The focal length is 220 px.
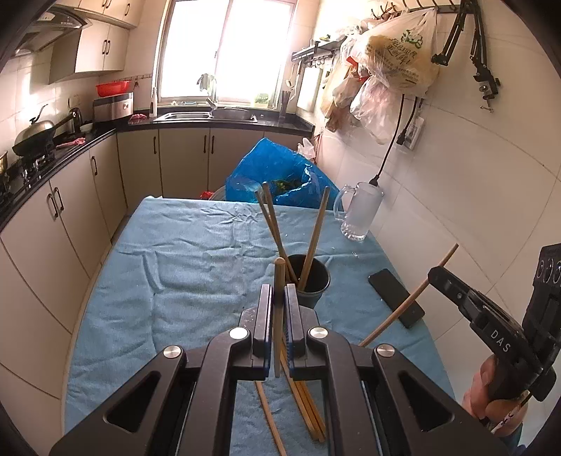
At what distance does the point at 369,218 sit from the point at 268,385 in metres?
0.476

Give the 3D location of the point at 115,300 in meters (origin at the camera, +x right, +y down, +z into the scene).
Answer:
(-0.300, 0.120, 0.298)

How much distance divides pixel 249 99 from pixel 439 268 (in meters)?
2.051

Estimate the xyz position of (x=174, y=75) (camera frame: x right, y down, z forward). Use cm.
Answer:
(-95.3, -145.9, 140.3)

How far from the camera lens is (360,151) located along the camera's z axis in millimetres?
862

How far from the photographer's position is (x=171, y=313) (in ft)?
1.047

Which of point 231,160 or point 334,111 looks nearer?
point 334,111

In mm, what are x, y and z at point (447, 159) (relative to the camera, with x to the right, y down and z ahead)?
(472, -210, 438)

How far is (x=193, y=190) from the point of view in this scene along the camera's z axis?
59.76 inches

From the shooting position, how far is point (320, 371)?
0.066m

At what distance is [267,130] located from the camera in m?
1.344

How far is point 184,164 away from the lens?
1.375 meters

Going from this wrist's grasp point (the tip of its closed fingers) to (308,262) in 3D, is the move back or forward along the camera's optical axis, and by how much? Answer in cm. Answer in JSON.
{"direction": "forward", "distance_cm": 21.3}

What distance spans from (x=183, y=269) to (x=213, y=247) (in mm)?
91

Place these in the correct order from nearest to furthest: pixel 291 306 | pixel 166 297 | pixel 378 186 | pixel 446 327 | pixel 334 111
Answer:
pixel 291 306 → pixel 166 297 → pixel 446 327 → pixel 378 186 → pixel 334 111

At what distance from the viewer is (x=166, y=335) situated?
0.933ft

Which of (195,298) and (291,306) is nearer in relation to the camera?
(291,306)

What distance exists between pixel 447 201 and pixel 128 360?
0.784 m

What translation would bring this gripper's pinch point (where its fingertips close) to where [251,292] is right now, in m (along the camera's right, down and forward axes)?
(-0.051, 0.073, 0.263)

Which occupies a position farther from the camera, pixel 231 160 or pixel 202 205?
pixel 231 160

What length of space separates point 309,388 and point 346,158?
98.3 centimetres

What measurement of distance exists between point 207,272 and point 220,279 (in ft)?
0.104

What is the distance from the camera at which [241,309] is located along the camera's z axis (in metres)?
0.360

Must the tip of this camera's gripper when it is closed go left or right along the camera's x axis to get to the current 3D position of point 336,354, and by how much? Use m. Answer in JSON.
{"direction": "right", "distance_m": 0.021}

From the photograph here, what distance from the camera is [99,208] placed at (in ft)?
3.406

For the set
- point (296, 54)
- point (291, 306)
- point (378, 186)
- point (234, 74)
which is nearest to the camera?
point (291, 306)

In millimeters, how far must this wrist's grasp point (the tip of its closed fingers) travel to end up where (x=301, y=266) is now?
229
